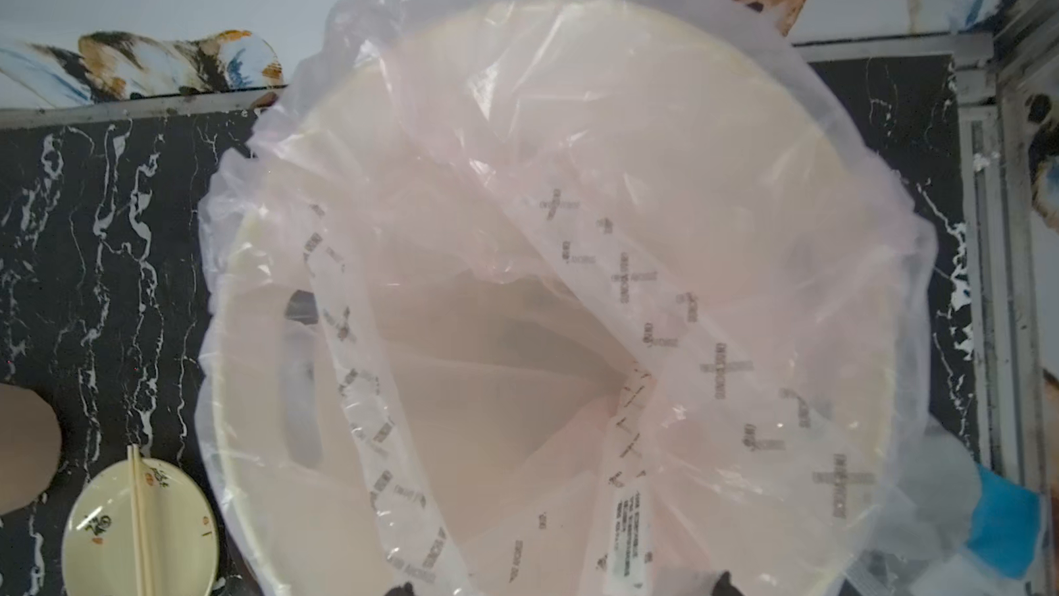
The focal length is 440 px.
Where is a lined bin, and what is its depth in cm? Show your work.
Location: (860, 340)
Endpoints: (202, 352), (927, 352)
Span in the image = 927 - 202 = 725 px
Physical span ≈ 19.9 cm
Distance from the camera = focal length * physical span / span in the image = 440 * 19.9 / 725 = 12.1 cm
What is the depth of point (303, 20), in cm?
37.4
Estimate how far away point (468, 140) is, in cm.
14.7
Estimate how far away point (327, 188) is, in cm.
13.7
